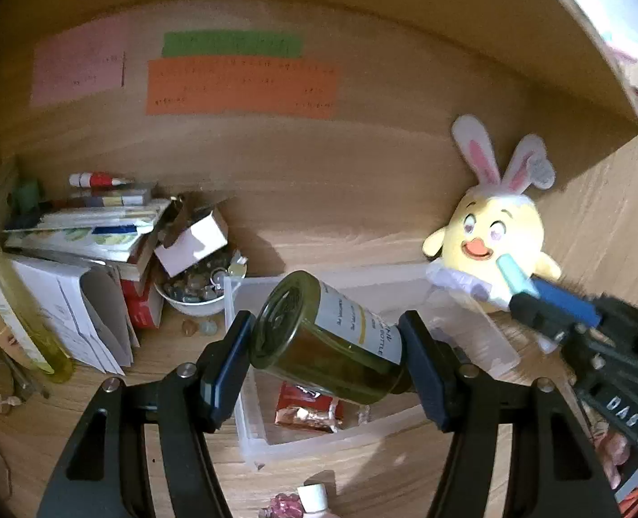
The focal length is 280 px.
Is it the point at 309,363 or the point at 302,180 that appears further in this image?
the point at 302,180

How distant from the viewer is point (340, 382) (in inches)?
3.69

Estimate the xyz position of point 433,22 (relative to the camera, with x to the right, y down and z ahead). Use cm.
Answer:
(11.6, -24.3, 18.9)

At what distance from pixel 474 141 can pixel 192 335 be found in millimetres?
429

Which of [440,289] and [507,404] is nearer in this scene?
[507,404]

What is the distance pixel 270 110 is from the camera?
259 millimetres

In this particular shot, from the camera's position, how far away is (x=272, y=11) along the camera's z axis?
190mm

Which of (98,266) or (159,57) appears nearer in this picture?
(98,266)

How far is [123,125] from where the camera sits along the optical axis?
21.9cm

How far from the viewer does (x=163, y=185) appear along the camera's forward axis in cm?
27.5

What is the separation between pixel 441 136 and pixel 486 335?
26.0cm

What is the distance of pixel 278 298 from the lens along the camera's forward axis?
0.340 feet

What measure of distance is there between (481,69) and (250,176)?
1.131 feet

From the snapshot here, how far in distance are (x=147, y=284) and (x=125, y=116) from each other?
18.4 centimetres

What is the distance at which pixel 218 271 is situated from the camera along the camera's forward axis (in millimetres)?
281

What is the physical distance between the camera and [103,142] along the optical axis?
22.0 centimetres

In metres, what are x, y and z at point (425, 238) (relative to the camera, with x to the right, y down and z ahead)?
(0.172, -0.033, 0.425)

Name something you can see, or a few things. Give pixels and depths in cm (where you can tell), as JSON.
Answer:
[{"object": "tall yellow bottle", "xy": [9, 288]}, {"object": "dark green glass bottle", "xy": [325, 347]}, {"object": "red packet", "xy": [307, 405], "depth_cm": 20.7}, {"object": "clear plastic bin", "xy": [302, 446]}]
